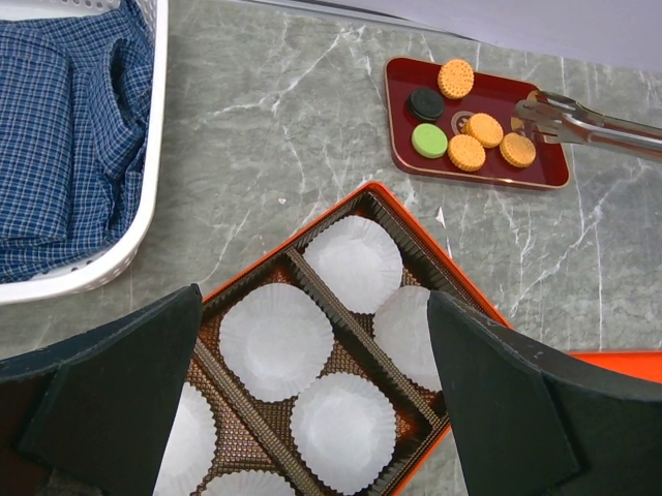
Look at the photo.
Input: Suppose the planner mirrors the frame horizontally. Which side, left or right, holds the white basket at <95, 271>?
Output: right
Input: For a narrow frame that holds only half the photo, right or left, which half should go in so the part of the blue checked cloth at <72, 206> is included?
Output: left
